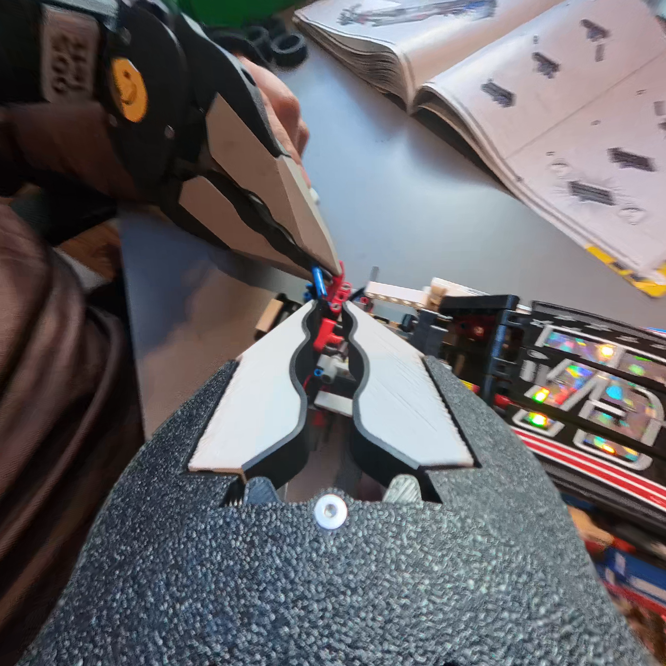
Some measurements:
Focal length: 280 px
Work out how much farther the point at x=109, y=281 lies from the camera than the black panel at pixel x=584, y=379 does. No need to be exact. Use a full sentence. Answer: Along the optical axis, the point at x=109, y=281 lies beyond the black panel at pixel x=584, y=379 by 234 millimeters.
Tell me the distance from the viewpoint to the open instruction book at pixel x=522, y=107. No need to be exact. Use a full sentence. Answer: The open instruction book at pixel x=522, y=107 sits 238 millimeters from the camera.
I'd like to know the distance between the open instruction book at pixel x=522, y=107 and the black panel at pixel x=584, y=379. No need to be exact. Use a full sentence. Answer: The vector from the open instruction book at pixel x=522, y=107 to the black panel at pixel x=584, y=379 has a length of 252 millimeters.
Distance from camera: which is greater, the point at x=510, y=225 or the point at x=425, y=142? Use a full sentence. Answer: Between the point at x=510, y=225 and the point at x=425, y=142, the one lying at greater depth is the point at x=425, y=142.
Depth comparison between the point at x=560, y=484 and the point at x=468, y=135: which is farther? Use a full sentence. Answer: Measured from the camera, the farther of the point at x=560, y=484 and the point at x=468, y=135 is the point at x=468, y=135.
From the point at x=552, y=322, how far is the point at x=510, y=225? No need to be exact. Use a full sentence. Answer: The distance of the point at x=552, y=322 from the point at x=510, y=225 is about 138 millimeters.
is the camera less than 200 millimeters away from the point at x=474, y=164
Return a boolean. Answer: false
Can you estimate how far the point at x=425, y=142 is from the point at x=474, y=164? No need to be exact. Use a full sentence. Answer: The distance separating the point at x=474, y=164 and the point at x=425, y=142 is roughly 53 millimeters.
